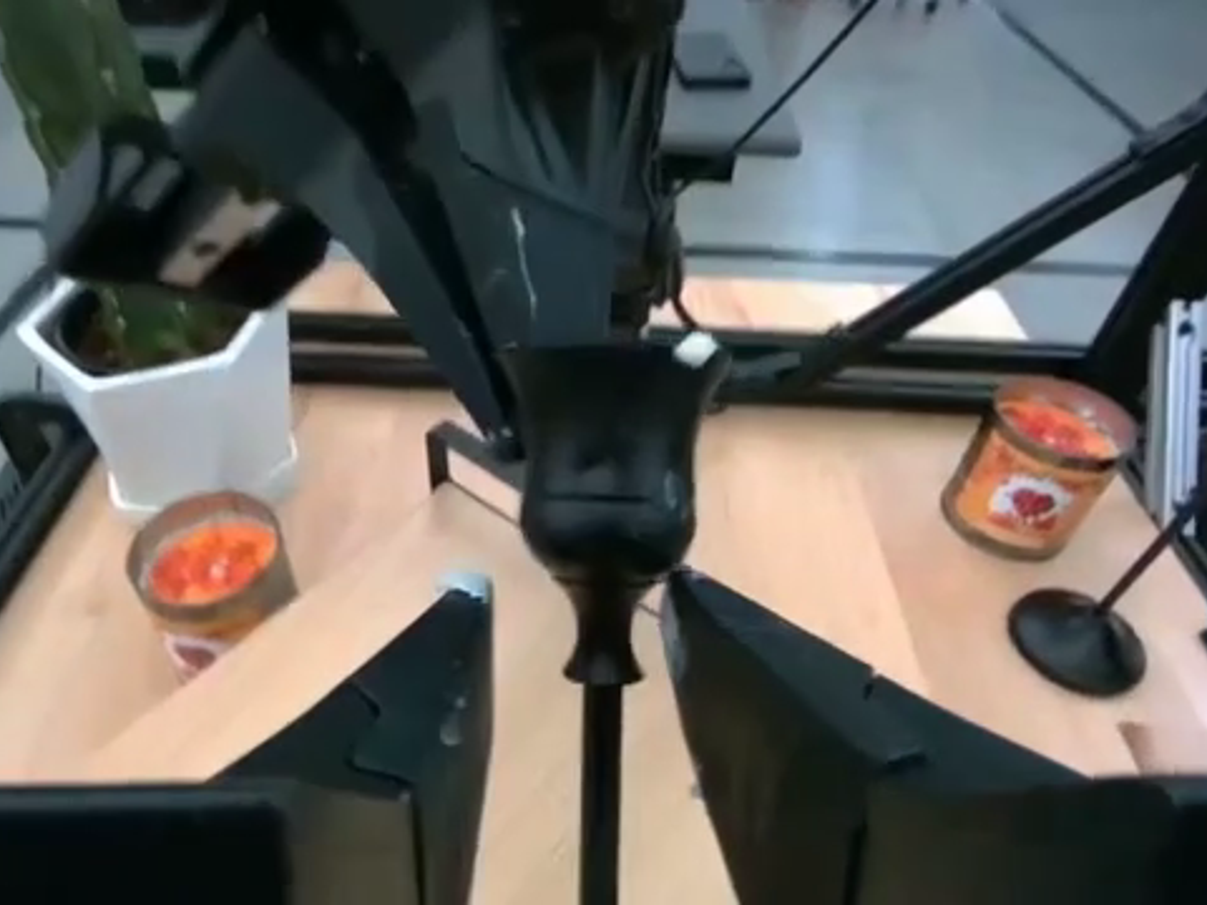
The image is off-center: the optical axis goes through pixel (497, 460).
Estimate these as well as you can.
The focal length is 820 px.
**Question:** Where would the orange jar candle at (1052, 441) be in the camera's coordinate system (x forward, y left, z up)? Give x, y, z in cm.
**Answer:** (46.6, -32.1, 1.1)

